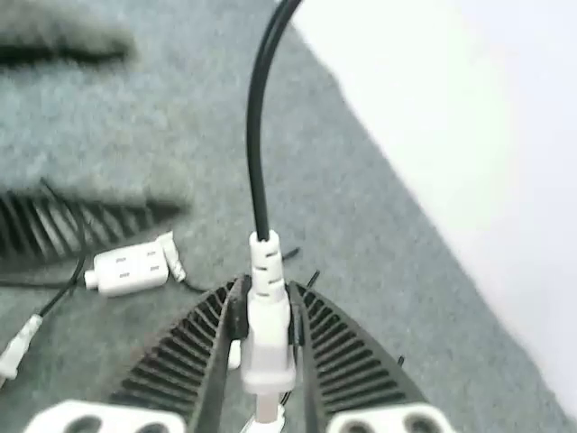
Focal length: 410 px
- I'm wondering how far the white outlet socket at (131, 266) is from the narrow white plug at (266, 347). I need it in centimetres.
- Looks like 22.7 centimetres.
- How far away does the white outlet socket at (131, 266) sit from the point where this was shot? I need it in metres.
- Somewhere near 0.306 metres.
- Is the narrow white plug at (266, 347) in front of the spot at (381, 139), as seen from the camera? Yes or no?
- yes
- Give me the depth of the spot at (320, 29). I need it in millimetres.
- 527 millimetres.
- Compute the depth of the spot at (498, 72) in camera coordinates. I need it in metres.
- About 0.395 metres from the camera.
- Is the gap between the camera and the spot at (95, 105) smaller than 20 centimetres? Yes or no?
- no
